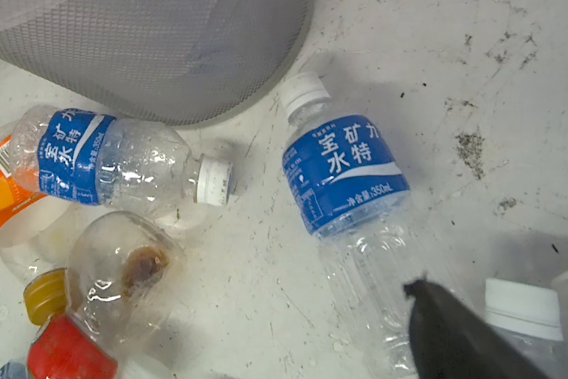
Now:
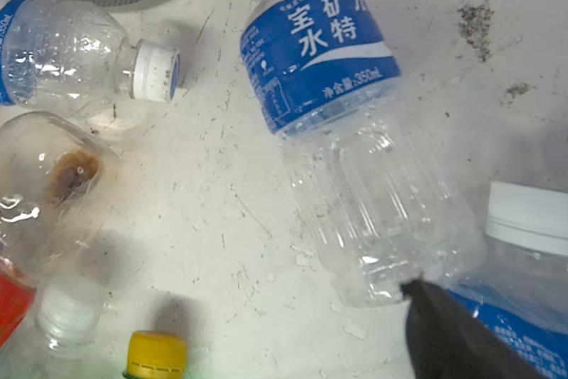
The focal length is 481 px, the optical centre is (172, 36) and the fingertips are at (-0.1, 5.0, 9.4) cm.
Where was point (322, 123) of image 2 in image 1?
[349, 226]
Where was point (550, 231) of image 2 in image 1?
[534, 318]
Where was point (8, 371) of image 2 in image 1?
out of view
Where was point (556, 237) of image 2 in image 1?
[539, 323]
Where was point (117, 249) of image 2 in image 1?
[181, 335]
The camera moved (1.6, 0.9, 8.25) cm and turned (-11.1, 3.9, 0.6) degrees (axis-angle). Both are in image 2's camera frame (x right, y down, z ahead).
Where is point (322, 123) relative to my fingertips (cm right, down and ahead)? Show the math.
Match in image 1: (349, 226)
Lens distortion: small
Corrected for the turn = (349, 226) rotated by (11.1, -3.9, -0.6) degrees = (306, 120)
Shift in x = 306 - 322 = -16 px
Pixels from centre = 306 - 172 = 134 px
Depth = (focal length · move right - pixels from centre · move ahead) / shift = (481 · 1.6 - 134 · 8.25) / (-16) = (769.6 - 1105.5) / (-16) = -335.9 / (-16) = 21.0 cm
Right of the camera ≈ 6.5 cm
Down from the camera ≈ 3.6 cm
Offset = (right, down, depth) - fingertips = (6.5, 3.6, 21.0) - (-0.1, 5.0, 9.4) = (6.6, -1.4, 11.6) cm
Would closing now pinch that exact spot? no
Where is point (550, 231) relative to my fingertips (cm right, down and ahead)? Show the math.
Match in image 1: (534, 318)
Lens distortion: small
Corrected for the turn = (534, 318) rotated by (11.1, -3.9, -0.6) degrees = (460, 192)
Shift in x = 460 - 550 = -90 px
Pixels from centre = 460 - 172 = 288 px
Depth = (focal length · move right - pixels from centre · move ahead) / shift = (481 · 1.6 - 288 · 8.25) / (-90) = (769.6 - 2376) / (-90) = -1606.4 / (-90) = 17.8 cm
Right of the camera ≈ 14.0 cm
Down from the camera ≈ 6.8 cm
Offset = (right, down, depth) - fingertips = (14.0, 6.8, 17.8) - (-0.1, 5.0, 9.4) = (14.1, 1.8, 8.4) cm
Would closing now pinch that exact spot? no
